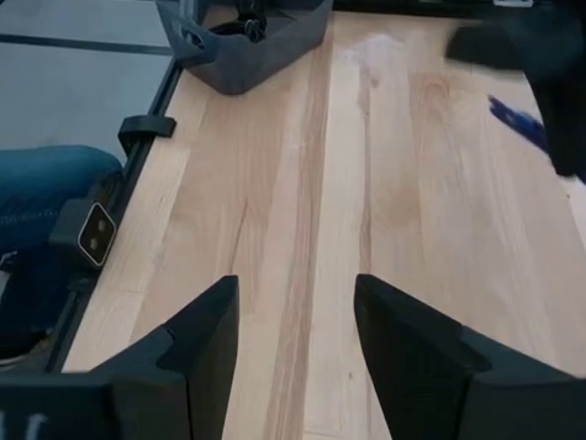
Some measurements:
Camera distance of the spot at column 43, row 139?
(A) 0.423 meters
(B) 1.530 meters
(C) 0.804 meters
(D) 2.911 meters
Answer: (B) 1.530 meters
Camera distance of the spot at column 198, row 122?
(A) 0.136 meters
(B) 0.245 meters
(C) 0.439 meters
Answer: (C) 0.439 meters
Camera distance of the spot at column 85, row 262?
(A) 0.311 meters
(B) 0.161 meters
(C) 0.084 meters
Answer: (A) 0.311 meters
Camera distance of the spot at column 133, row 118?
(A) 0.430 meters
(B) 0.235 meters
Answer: (A) 0.430 meters
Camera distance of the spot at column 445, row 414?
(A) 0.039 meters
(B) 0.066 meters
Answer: (B) 0.066 meters
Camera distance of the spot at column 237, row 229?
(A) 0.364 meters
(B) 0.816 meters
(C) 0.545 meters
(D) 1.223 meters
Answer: (A) 0.364 meters
